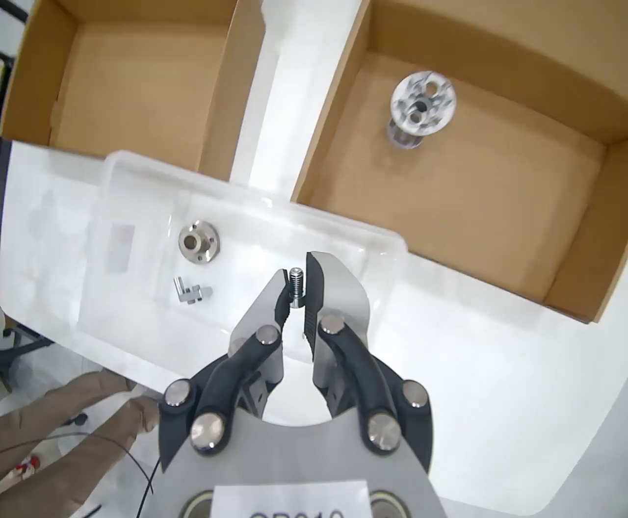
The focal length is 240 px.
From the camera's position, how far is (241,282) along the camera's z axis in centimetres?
32.1

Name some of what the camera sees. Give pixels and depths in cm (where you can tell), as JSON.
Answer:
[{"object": "clear plastic tray", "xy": [344, 223]}, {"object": "silver hub", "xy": [423, 106], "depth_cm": 21.7}, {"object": "metal flange", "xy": [198, 242], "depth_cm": 29.3}, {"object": "small threaded bolt", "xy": [297, 283], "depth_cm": 11.7}, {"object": "small bracket", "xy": [191, 293], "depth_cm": 31.6}]

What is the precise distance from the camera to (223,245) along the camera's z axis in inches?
12.57

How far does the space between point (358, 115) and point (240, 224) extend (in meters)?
0.202

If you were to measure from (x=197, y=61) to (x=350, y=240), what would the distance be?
12.43 inches

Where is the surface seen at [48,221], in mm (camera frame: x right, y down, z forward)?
(-422, -58, 355)

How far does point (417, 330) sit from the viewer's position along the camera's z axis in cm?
29.6

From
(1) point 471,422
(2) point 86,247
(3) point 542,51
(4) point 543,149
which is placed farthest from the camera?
(2) point 86,247

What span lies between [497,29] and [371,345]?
0.354 metres

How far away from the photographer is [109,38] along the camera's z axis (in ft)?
1.018

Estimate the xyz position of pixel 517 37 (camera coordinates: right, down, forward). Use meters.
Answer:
(0.190, -0.200, 0.186)

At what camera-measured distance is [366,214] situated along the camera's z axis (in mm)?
287

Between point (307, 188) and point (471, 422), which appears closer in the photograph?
point (307, 188)

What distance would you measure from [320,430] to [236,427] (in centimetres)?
2.2

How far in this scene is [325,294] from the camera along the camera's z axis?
94 millimetres

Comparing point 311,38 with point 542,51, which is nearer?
point 542,51

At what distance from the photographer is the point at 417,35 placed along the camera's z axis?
220 millimetres

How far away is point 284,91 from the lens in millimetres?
291
